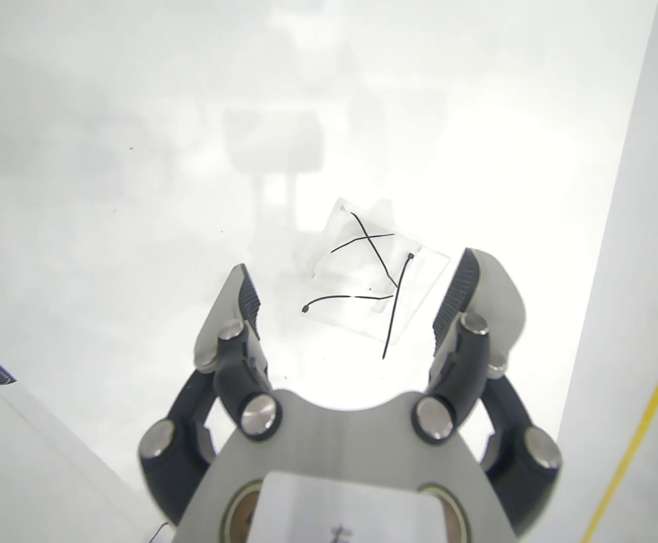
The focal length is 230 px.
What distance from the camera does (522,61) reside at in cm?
17.7

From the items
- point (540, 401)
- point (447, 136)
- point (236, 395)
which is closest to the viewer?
point (236, 395)

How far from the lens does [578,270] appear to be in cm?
25.2

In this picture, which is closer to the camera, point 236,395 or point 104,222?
point 236,395

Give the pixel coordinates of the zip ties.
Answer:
[396, 297]

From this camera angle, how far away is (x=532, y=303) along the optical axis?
26.2cm

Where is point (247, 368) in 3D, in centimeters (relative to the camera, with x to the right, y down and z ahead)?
(-3.2, 3.6, 7.3)

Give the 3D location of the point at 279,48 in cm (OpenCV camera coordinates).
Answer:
(-4.7, -13.9, 15.5)

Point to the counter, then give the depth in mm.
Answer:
(153,205), 177 mm

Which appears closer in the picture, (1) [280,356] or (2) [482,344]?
(2) [482,344]

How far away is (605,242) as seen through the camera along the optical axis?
24.5cm

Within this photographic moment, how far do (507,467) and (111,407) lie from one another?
348 mm

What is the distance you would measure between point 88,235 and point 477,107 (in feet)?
1.056

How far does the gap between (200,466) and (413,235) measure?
0.197 meters

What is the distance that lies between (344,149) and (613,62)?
22.9 centimetres

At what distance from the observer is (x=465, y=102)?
18.1cm

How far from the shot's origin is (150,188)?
17.3 cm

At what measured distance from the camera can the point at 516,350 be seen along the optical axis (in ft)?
0.932

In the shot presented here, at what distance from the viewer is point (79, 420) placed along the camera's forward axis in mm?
234

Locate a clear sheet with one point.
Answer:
(430, 267)
